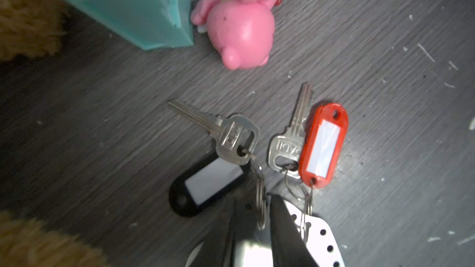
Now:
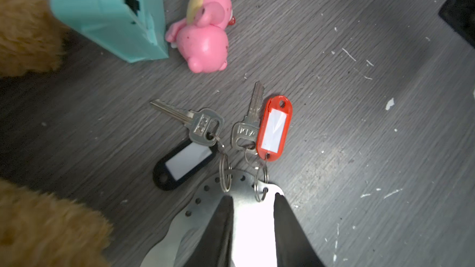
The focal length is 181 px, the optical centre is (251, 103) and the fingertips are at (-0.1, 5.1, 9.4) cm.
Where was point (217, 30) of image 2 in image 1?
[263, 9]
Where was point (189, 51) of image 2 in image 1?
[225, 38]
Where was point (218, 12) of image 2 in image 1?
out of view
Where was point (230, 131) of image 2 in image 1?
[266, 145]
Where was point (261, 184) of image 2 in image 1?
[303, 217]
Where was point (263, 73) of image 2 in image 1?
[312, 71]
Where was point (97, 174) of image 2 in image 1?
[102, 189]
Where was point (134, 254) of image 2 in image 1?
out of view
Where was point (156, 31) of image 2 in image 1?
[180, 8]
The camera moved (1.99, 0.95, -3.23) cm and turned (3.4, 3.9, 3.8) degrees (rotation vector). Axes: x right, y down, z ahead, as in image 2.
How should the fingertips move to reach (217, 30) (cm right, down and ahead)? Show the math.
Same point in image 1: (263, 9)
Lens distortion: small
Corrected for the turn = (263, 9) rotated by (-3.4, -3.9, -3.8) degrees = (245, 22)
Shift in x = 245 - 217 = 28 px
Pixels from centre = 245 - 251 = -6 px
Depth = (focal length · move right - pixels from centre · move ahead) / shift = (181 · 1.99 - (-6) · (-3.23)) / 28 = (360.19 - 19.38) / 28 = 340.81 / 28 = 12.2 cm
Right of the camera ≈ -2.4 cm
Down from the camera ≈ -4.6 cm
From the fingertips = (right, down, depth) - fingertips = (-2.4, -4.6, 12.2) - (-0.1, 5.1, 9.4) = (-2.3, -9.7, 2.8) cm
Between the fingers? no
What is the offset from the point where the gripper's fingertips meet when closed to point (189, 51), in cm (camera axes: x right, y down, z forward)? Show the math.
Same point in image 1: (225, 38)
Lens distortion: small
Corrected for the turn = (225, 38) rotated by (-3.4, -3.9, -3.8) degrees = (209, 51)
Shift in x = 209 - 189 = 20 px
Pixels from centre = 209 - 251 = -42 px
Depth = (focal length · move right - pixels from centre · move ahead) / shift = (181 · 1.99 - (-42) · (-3.23)) / 20 = (360.19 - 135.66) / 20 = 224.53 / 20 = 11.2 cm
Right of the camera ≈ -3.9 cm
Down from the camera ≈ -3.0 cm
From the fingertips = (right, down, depth) - fingertips = (-3.9, -3.0, 11.2) - (-0.1, 5.1, 9.4) = (-3.8, -8.1, 1.8) cm
Between the fingers? no
